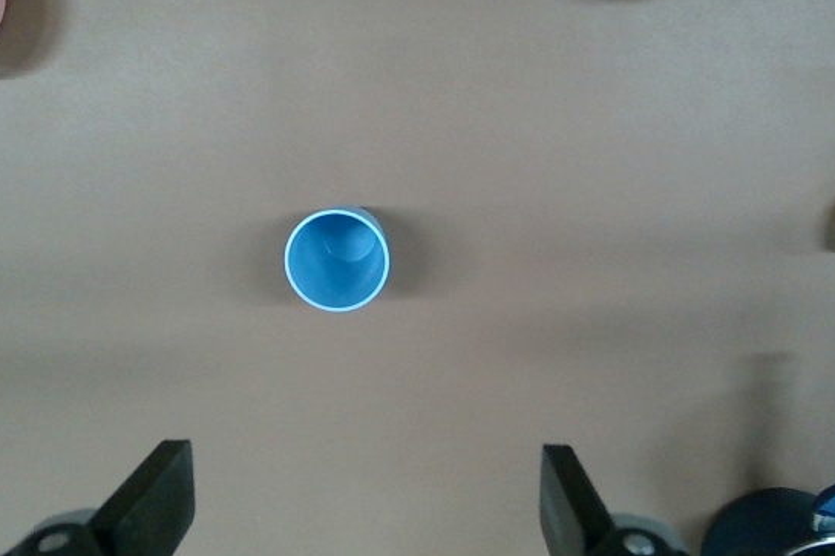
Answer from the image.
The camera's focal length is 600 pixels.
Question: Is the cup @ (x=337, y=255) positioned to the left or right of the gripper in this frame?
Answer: left

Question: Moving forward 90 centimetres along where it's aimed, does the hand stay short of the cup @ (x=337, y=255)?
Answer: no

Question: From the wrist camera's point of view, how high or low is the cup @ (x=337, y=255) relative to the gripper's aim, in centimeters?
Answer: 0.4 centimetres up

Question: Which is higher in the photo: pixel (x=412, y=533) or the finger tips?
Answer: the finger tips

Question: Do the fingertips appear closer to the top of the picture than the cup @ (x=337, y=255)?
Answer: no

